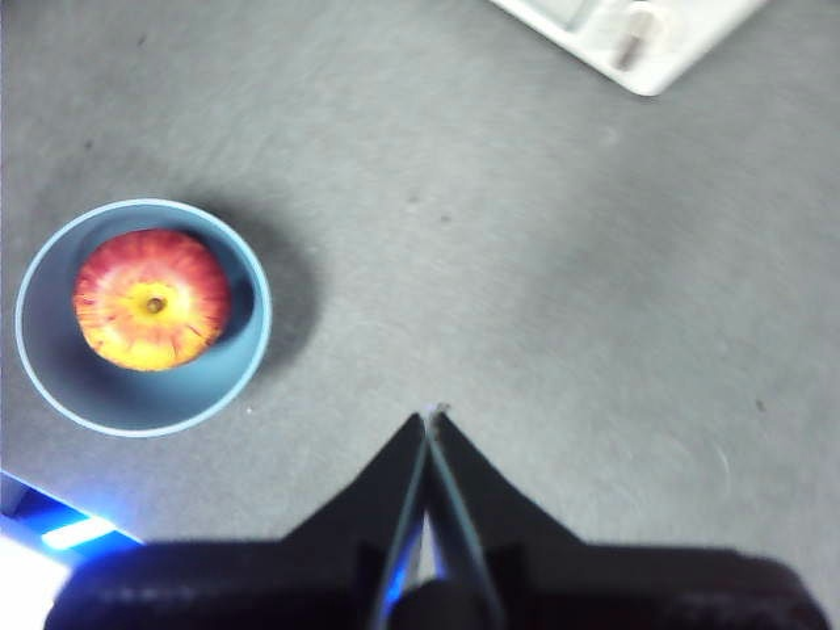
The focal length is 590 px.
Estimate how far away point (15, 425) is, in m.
0.34
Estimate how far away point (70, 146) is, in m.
0.36
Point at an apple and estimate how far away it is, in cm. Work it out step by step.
Location: (152, 292)
Edge pixels: (127, 232), (176, 365)
Apparent size = sqrt((176 - 127)^2 + (365 - 232)^2) = 142 px
Physical size ≈ 7.0 cm
Depth = focal length * physical size / apparent size = 590 * 7.0 / 142 = 29.1 cm
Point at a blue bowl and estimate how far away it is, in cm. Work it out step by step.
Location: (114, 400)
Edge pixels: (143, 200), (143, 436)
Apparent size = 436 - 200 = 236 px
Physical size ≈ 12.0 cm
Depth = focal length * physical size / apparent size = 590 * 12.0 / 236 = 30.0 cm
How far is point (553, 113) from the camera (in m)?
0.41
